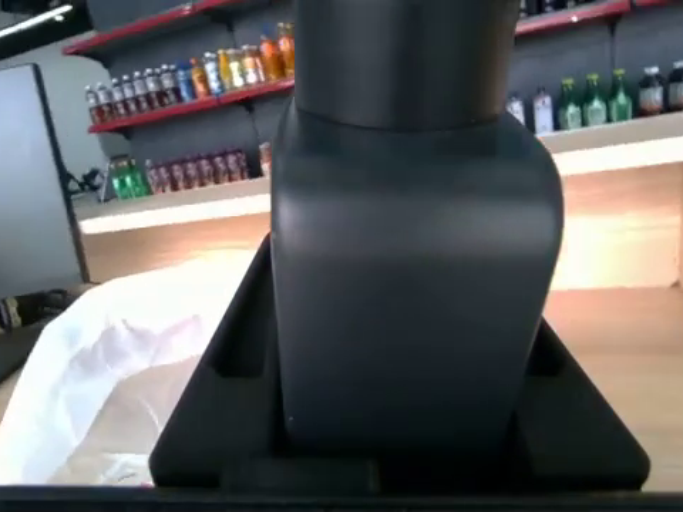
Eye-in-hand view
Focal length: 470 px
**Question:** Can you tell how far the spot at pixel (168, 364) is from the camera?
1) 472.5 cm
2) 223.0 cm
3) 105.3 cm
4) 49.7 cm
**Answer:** 4) 49.7 cm

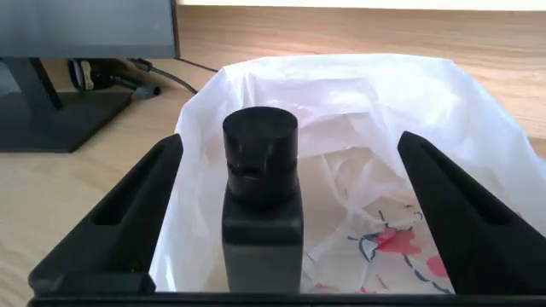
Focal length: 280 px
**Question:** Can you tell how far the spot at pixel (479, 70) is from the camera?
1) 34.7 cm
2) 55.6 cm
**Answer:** 1) 34.7 cm

